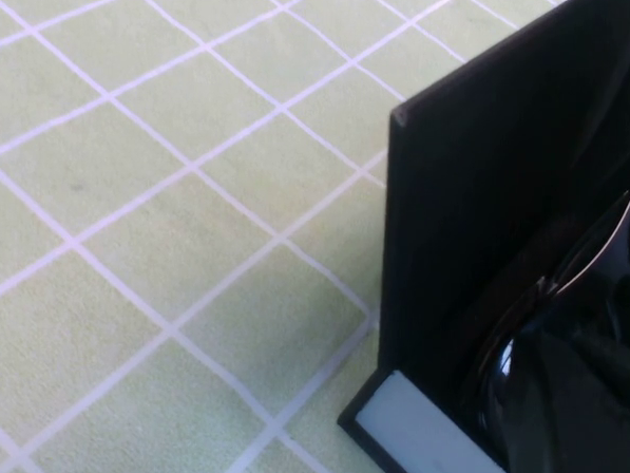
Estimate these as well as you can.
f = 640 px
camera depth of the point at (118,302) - 7.1 inches
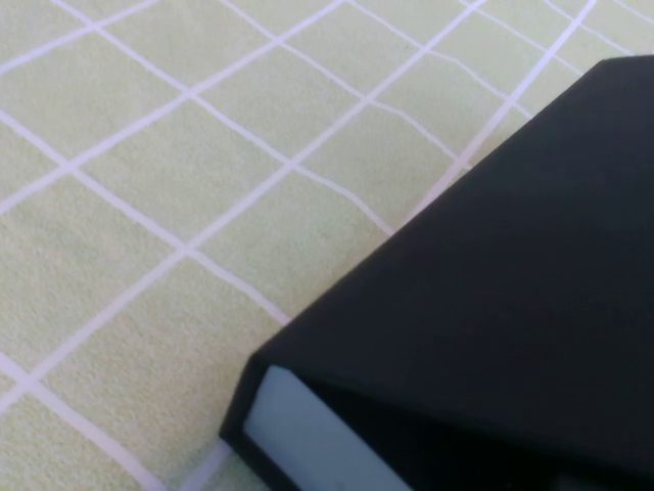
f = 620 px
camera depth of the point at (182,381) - 5.3 inches
